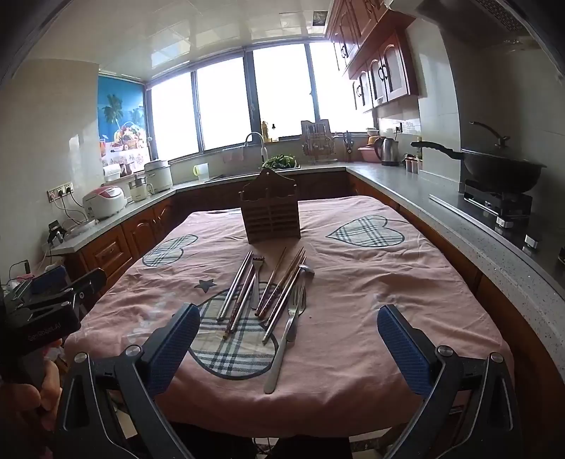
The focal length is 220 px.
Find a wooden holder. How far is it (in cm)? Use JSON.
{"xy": [269, 200], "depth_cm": 53.1}
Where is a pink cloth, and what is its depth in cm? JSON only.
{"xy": [342, 385], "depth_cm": 19.3}
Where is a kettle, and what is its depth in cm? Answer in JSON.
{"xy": [389, 155], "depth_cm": 146.3}
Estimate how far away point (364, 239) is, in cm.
50.4
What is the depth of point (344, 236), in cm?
54.5
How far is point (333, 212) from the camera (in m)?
0.72
